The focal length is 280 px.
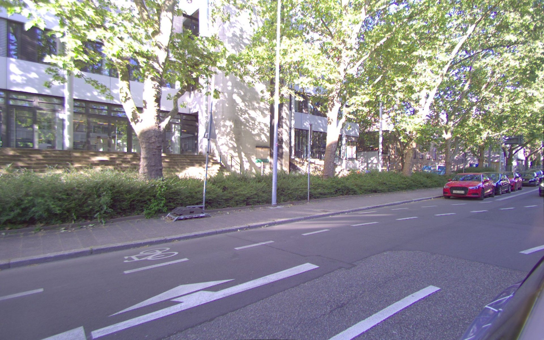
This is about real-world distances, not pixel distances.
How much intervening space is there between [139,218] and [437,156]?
2683 inches

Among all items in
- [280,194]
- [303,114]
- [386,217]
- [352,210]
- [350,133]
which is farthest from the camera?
[350,133]

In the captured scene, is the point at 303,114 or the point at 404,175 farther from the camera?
the point at 303,114

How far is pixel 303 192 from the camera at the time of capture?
1191cm

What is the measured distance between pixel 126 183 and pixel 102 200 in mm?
1086

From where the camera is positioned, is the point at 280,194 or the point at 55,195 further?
the point at 280,194

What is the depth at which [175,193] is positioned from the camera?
8.36 meters

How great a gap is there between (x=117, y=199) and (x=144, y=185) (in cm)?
76

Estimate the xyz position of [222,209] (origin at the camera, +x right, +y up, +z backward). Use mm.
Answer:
(-1523, -1352, -9290)

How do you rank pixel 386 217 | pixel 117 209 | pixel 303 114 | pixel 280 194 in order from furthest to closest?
pixel 303 114 > pixel 280 194 > pixel 386 217 > pixel 117 209

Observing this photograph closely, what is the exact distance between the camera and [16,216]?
615 cm

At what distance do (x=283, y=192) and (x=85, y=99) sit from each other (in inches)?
577

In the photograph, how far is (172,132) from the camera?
2274 centimetres

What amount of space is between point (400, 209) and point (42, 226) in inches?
435

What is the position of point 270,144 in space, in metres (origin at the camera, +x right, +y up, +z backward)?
(0.18, 1.61, -21.21)

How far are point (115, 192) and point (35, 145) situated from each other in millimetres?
11801

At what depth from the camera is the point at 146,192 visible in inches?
310

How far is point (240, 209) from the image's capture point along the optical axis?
9678 mm

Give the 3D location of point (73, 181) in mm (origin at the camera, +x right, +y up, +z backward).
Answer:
(-5202, -385, -7501)

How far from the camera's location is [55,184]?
673 cm

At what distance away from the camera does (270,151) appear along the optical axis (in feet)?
69.5

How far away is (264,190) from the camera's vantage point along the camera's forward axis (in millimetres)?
11114

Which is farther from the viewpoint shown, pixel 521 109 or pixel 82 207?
pixel 521 109
